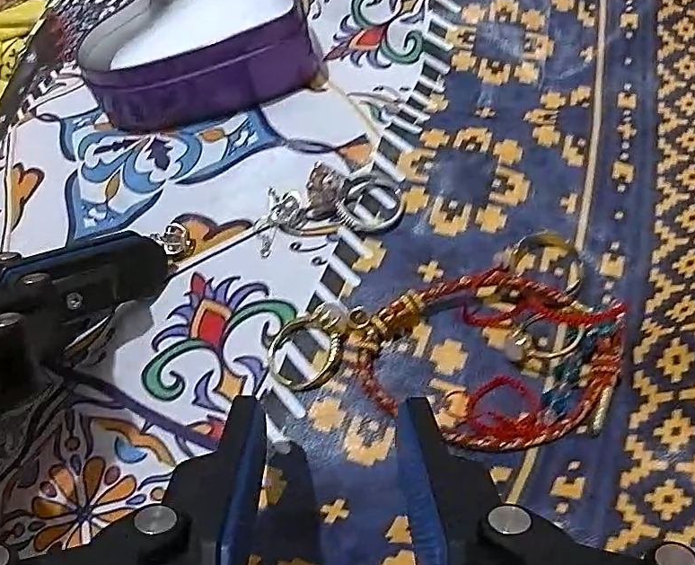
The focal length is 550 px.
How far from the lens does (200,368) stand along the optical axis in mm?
153

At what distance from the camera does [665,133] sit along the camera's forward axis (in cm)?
16.6

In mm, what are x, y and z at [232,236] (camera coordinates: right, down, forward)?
(-37, -15, 177)

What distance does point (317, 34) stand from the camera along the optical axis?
230 millimetres

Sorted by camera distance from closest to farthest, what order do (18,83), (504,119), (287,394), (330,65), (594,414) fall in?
1. (594,414)
2. (287,394)
3. (504,119)
4. (330,65)
5. (18,83)

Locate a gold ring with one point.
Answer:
(303, 350)

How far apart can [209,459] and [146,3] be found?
0.220 m

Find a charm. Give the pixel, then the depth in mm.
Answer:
(340, 207), 173 mm

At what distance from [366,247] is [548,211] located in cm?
5.7

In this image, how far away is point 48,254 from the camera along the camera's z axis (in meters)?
0.148

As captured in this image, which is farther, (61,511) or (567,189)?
(567,189)

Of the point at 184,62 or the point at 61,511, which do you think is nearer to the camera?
the point at 61,511

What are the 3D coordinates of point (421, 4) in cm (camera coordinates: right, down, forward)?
(3.2, -11.5, 20.9)

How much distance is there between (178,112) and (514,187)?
13.0 cm

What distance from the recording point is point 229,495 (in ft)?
0.273

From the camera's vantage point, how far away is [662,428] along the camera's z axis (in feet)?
0.379

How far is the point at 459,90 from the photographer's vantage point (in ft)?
0.644

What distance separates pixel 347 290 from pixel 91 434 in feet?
0.276

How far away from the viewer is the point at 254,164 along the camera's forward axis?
18.9 cm
